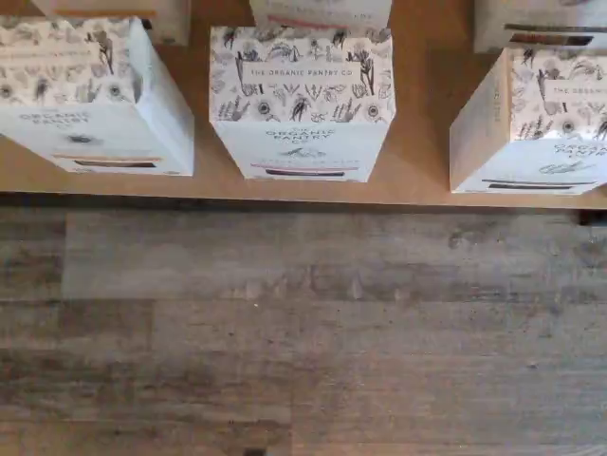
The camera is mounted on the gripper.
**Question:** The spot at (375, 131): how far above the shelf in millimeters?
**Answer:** 163 mm

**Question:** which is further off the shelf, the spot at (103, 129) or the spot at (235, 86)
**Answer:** The spot at (235, 86)

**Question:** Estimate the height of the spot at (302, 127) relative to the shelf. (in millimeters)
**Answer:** 174 mm

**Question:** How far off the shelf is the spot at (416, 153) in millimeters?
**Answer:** 0 mm

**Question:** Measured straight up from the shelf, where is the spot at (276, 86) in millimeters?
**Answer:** 184 mm

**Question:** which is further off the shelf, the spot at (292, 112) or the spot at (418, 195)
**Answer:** The spot at (292, 112)

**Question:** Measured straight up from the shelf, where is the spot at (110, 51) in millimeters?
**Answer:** 191 mm

